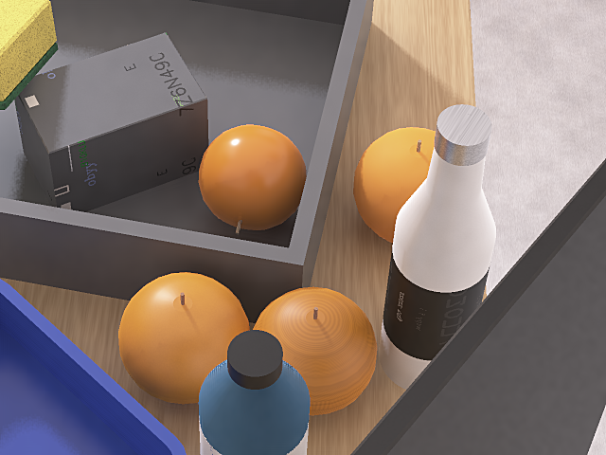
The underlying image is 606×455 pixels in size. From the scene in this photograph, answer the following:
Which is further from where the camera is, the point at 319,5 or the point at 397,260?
the point at 319,5

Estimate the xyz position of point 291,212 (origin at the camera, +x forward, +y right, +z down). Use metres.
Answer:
(1.031, -0.008, -0.010)

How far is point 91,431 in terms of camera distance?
957mm

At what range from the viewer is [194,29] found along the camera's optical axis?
1.177 m

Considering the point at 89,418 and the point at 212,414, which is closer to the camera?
the point at 212,414

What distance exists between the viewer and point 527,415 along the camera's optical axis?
57.1 centimetres

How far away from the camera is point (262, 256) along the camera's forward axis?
95.6cm

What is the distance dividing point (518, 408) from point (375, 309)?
48.0 centimetres

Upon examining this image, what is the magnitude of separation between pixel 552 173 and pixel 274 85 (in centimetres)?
118.4

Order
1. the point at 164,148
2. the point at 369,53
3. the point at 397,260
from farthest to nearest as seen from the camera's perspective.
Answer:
the point at 369,53 > the point at 164,148 > the point at 397,260

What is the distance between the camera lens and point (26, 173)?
1083mm

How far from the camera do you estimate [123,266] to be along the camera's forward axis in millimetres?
993

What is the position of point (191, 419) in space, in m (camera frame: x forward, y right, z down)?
(0.968, -0.071, 0.123)

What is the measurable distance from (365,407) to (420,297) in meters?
0.110

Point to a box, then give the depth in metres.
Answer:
(114, 124), 1.016 metres

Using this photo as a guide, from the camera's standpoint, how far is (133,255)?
0.980m

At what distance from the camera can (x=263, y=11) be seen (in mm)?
1191

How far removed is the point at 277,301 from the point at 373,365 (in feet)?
0.236
